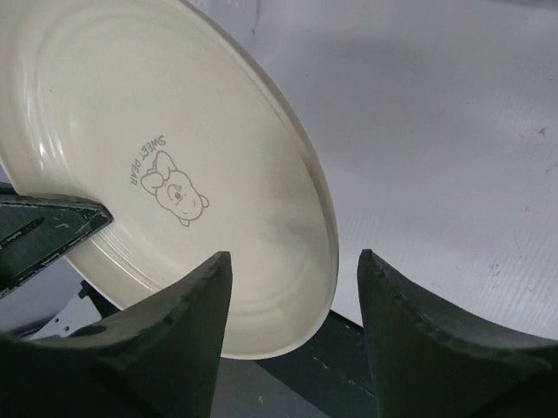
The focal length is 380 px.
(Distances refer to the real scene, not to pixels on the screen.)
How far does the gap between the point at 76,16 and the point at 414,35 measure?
0.852 ft

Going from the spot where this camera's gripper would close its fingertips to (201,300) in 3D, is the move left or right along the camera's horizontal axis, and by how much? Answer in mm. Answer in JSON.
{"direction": "left", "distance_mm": 27}

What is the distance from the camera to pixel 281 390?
0.492 meters

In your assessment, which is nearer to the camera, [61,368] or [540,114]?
[61,368]

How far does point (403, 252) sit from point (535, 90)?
0.565ft

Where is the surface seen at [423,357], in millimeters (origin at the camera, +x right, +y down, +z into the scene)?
(28, 29, 71)

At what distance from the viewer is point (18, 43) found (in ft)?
0.598

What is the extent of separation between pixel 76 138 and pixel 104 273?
0.291ft

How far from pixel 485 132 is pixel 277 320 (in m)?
0.232

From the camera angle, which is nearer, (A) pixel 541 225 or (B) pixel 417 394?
(B) pixel 417 394

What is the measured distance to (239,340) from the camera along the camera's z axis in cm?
19.9

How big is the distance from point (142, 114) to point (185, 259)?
8.4 centimetres

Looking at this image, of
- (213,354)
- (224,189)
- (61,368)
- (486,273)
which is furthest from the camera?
(486,273)

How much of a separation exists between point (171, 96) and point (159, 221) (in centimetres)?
8.0

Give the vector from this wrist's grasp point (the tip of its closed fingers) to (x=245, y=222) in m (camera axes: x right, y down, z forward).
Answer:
(-0.022, -0.013, 0.028)

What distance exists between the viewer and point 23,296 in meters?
0.709

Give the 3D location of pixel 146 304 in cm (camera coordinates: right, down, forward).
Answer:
(-3.2, 2.3, 9.3)

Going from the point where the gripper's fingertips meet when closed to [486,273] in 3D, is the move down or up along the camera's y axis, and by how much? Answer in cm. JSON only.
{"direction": "down", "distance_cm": 3.7}

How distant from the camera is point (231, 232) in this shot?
0.187 meters

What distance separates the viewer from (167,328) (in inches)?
3.04

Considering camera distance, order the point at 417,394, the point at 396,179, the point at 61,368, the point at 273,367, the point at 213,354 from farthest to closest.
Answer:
1. the point at 273,367
2. the point at 396,179
3. the point at 213,354
4. the point at 417,394
5. the point at 61,368

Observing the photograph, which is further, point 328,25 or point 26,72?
point 328,25

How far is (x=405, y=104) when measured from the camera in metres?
0.330

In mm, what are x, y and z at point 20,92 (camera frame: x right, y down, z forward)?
(-131, -59, 198)

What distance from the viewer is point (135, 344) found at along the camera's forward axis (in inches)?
2.51

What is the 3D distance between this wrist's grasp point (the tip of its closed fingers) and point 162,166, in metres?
0.087

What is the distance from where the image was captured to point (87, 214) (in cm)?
23.2
